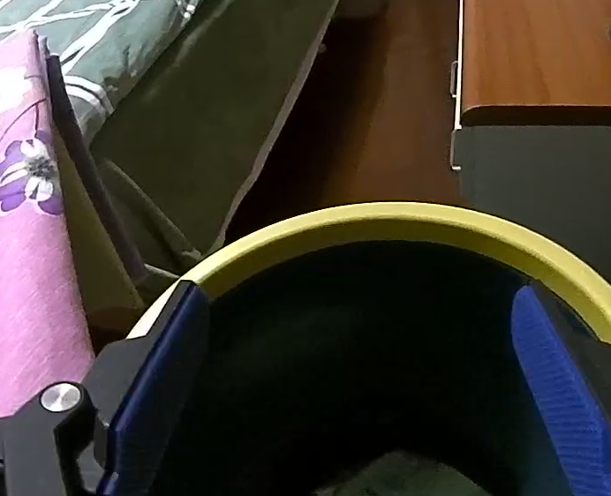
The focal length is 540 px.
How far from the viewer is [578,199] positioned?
563 millimetres

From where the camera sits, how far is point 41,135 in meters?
0.299

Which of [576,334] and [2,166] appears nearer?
[576,334]

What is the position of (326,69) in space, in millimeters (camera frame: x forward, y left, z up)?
(1829, -68, 624)

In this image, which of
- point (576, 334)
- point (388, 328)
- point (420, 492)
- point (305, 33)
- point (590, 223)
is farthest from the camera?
point (305, 33)

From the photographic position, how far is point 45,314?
0.688 feet

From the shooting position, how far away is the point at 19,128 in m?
0.300

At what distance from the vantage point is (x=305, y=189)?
4.690 ft

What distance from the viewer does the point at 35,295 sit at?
216 millimetres

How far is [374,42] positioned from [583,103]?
1.525 m

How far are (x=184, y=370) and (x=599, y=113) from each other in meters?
0.521

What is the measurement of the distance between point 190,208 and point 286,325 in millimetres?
624

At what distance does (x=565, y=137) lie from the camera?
0.508 metres

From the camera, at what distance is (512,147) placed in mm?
535

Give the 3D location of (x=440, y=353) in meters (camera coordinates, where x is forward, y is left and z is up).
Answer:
(0.319, -0.080, -0.066)

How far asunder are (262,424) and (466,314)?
136 millimetres

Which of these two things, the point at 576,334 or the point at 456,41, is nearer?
the point at 576,334

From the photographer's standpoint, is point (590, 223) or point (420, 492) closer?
point (420, 492)

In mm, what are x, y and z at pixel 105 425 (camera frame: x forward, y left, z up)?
(79, 32, -29)

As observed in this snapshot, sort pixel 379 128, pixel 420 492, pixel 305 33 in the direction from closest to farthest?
1. pixel 420 492
2. pixel 305 33
3. pixel 379 128

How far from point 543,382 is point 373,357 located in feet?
0.753

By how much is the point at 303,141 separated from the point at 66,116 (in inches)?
45.25

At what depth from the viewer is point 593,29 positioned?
0.573m
